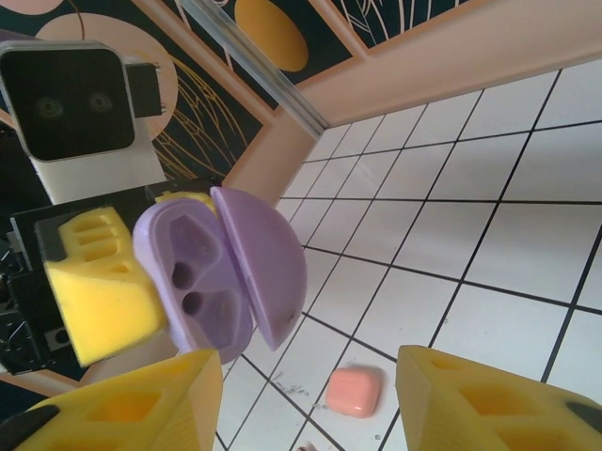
| the spot at pixel (x=358, y=169) distance from lens | 25.8 inches |
| distance camera to the spot at pixel (x=348, y=284) | 19.6 inches |
| real distance the spot at pixel (x=209, y=312) to the spot at pixel (x=423, y=252) | 14.8 inches |
| camera-to-spot at pixel (x=423, y=252) distance | 17.1 inches |
| camera depth of the spot at pixel (x=594, y=332) | 10.6 inches |
| camera range to the spot at pixel (x=209, y=312) | 3.9 inches |
| camera-nearest of the spot at pixel (x=519, y=297) and the spot at pixel (x=199, y=412) | The spot at pixel (x=199, y=412) |
| true distance the spot at pixel (x=358, y=169) to the spot at pixel (x=199, y=412) | 24.0 inches |
